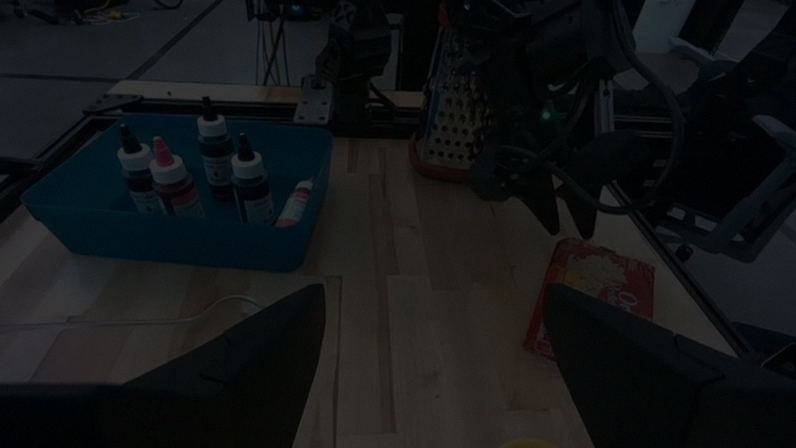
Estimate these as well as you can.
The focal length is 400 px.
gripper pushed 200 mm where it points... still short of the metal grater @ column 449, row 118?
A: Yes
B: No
A
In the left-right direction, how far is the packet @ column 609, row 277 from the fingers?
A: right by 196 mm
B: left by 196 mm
A
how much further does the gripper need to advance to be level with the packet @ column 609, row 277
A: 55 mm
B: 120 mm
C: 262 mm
C
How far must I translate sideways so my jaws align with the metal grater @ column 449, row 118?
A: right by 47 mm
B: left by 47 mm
A
